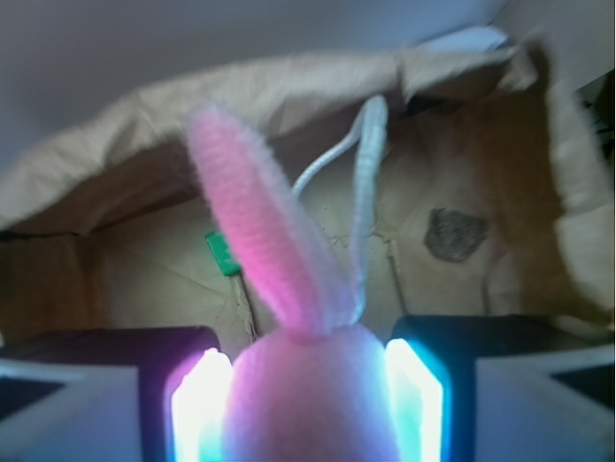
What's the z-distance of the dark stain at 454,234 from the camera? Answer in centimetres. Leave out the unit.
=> 19.2
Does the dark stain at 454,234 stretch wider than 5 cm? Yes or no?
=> no
